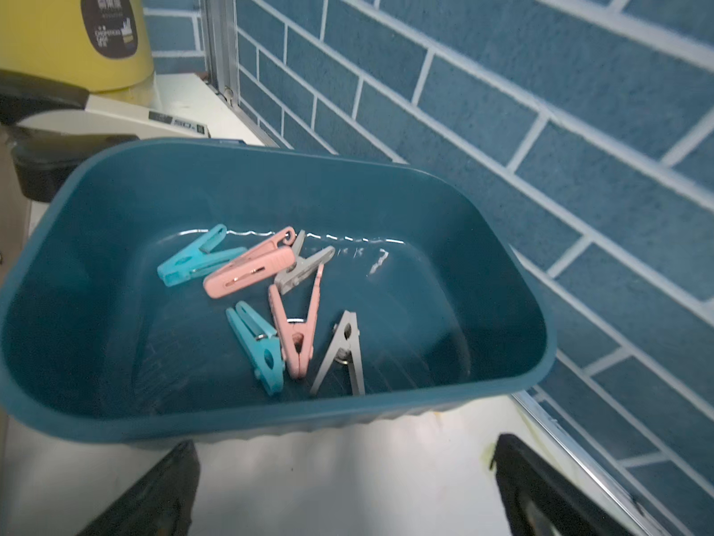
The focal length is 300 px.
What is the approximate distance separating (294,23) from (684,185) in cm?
35.7

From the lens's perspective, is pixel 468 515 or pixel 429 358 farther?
pixel 429 358

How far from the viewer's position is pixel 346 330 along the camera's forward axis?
196 millimetres

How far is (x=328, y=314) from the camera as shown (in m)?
0.206

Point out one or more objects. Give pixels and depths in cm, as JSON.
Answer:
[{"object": "teal tub", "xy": [102, 242], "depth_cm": 15.0}]

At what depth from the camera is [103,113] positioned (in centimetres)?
21.0

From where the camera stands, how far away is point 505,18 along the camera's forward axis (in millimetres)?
194

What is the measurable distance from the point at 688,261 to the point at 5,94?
0.412 m

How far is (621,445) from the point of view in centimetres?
21.6

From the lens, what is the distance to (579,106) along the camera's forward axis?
0.591 ft

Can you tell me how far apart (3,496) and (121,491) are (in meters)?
0.041

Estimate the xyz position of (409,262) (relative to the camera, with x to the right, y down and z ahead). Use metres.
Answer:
(0.044, -0.004, 0.257)

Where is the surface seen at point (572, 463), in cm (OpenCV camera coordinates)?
(14.1, 12.0, 20.3)

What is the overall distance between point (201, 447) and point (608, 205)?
0.252m

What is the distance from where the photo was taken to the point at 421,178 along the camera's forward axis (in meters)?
0.225

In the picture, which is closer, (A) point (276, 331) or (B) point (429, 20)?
(A) point (276, 331)

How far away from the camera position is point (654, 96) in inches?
6.22
